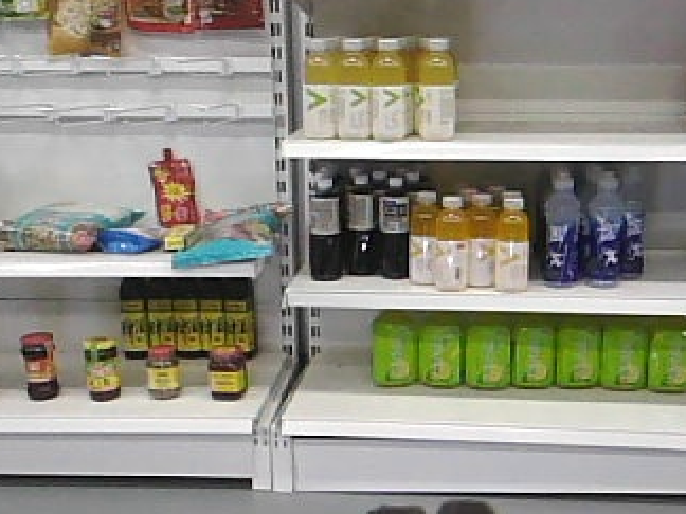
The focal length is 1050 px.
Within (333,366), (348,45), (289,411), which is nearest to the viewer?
(348,45)

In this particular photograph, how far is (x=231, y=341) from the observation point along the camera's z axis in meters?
2.35

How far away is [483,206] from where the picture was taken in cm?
202.2

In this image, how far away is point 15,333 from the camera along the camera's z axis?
2.48m

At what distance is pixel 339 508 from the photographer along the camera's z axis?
2.05 metres

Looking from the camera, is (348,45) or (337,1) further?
(337,1)

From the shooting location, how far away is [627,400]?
2.12m

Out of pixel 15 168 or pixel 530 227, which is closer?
pixel 530 227

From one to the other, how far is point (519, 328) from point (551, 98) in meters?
0.49

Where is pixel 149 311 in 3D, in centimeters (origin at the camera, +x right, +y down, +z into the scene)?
(-42.4, 12.3, 233.8)

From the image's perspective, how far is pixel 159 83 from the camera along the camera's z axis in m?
2.33

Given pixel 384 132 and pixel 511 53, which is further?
pixel 511 53

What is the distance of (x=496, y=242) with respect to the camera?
1999 millimetres

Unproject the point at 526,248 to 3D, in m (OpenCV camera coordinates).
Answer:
(0.349, -0.016, 1.988)

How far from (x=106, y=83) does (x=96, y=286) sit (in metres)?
0.45

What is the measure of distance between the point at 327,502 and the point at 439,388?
34.4cm

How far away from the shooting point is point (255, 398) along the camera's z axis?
2.20 m

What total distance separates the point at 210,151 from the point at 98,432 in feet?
2.17

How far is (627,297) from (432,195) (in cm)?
42.7

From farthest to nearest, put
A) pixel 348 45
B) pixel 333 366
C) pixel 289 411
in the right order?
pixel 333 366 → pixel 289 411 → pixel 348 45

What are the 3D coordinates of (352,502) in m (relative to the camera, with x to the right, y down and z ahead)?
(0.017, 0.490, 2.067)

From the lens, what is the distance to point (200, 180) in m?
2.38

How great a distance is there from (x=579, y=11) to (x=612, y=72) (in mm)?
145
